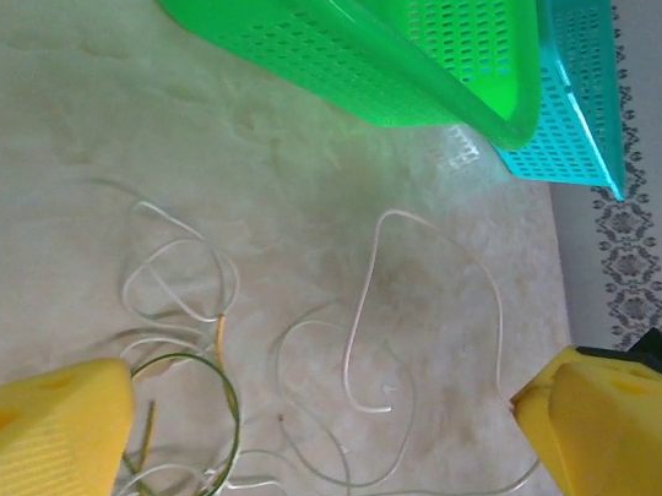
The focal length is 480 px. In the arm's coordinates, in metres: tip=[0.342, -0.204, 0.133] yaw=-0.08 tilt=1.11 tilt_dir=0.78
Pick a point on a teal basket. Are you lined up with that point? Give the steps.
Teal basket: at (575, 147)
Going straight down, the gripper lands at: (67, 368)
Error right in the picture ≈ 0.377 m
Error up in the picture ≈ 0.191 m
Picture right, in the arm's axes = (cos(yaw), sin(yaw)) = (cos(-0.08), sin(-0.08)) = (0.997, -0.080)
Picture up, in the arm's axes = (-sin(yaw), cos(yaw)) = (0.080, 0.997)
Move = error right · picture right + error up · picture up = 0.377 · (0.997, -0.080) + 0.191 · (0.080, 0.997) = (0.391, 0.160) m
Target = tip + move = (0.342, -0.204) + (0.391, 0.160) = (0.733, -0.044) m
Distance to move = √(0.391² + 0.160²) = 0.422 m
Lined up (within 0.02 m)? 0.422 ≥ 0.02, so no
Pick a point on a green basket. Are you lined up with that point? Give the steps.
Green basket: at (399, 15)
Going straight down, the gripper lands at: (67, 368)
Error right in the picture ≈ 0.188 m
Error up in the picture ≈ 0.250 m
Picture right, in the arm's axes = (cos(yaw), sin(yaw)) = (cos(-0.08), sin(-0.08)) = (0.997, -0.080)
Picture up, in the arm's axes = (-sin(yaw), cos(yaw)) = (0.080, 0.997)
Move = error right · picture right + error up · picture up = 0.188 · (0.997, -0.080) + 0.250 · (0.080, 0.997) = (0.207, 0.234) m
Target = tip + move = (0.342, -0.204) + (0.207, 0.234) = (0.549, 0.030) m
Distance to move = √(0.207² + 0.234²) = 0.312 m
Lined up (within 0.02 m)? 0.312 ≥ 0.02, so no
